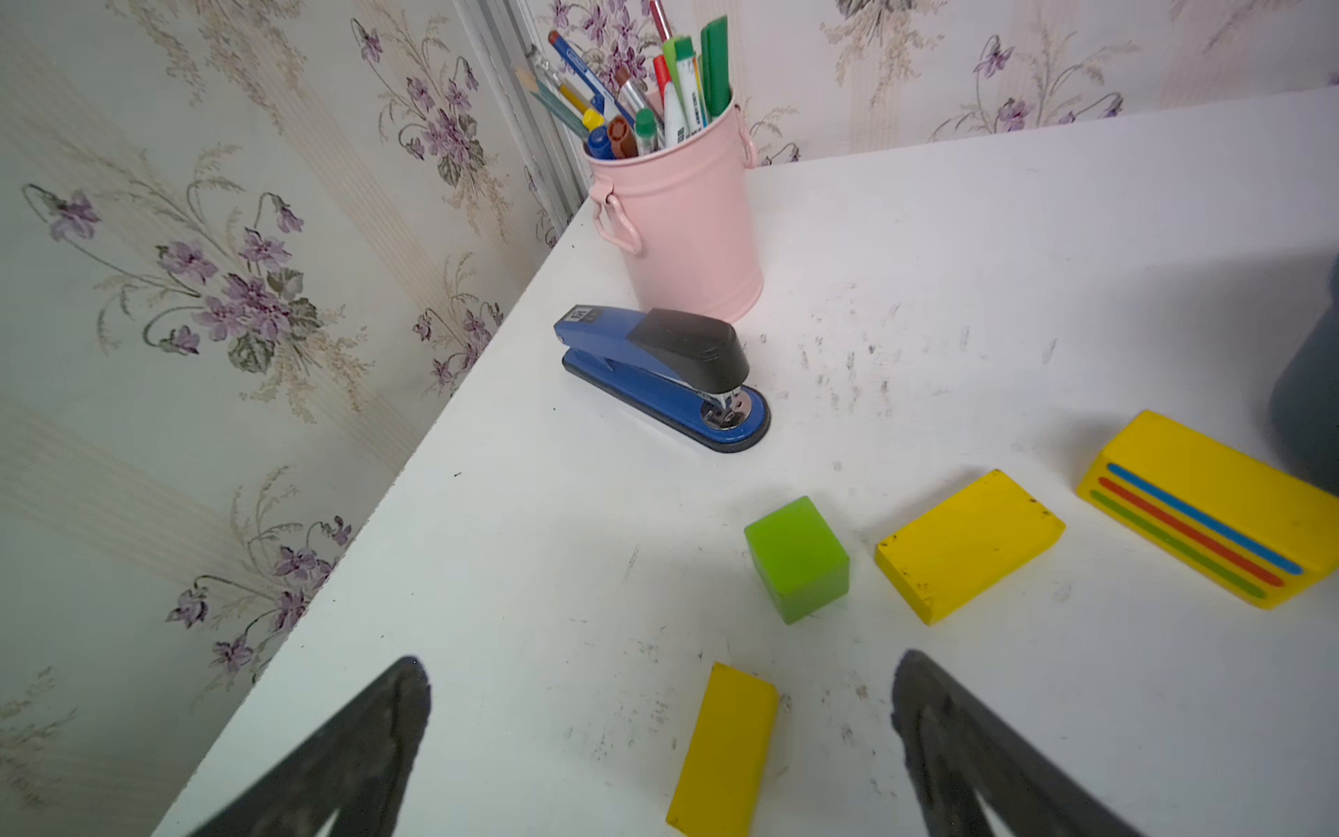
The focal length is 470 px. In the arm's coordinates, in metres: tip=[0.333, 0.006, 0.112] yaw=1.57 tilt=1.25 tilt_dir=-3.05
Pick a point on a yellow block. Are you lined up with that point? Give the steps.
Yellow block: pixel (725, 748)
Where the gripper would land if lowered vertically: (739, 762)
Error right in the picture ≈ -0.004 m
Error up in the picture ≈ 0.004 m
Picture right, in the arm's axes = (cos(yaw), sin(yaw)) = (cos(1.57), sin(1.57)) = (0.001, 1.000)
Picture up, in the arm's axes = (-sin(yaw), cos(yaw)) = (-1.000, 0.001)
Move = error right × picture right + error up × picture up = -0.004 × (0.001, 1.000) + 0.004 × (-1.000, 0.001) = (-0.004, -0.004) m
New position = tip + move = (0.333, 0.006) + (-0.004, -0.004) = (0.329, 0.002) m
Distance to move = √((-0.004)² + (-0.004)²) = 0.006 m
Lined up (within 0.02 m)? 0.006 < 0.02, so yes
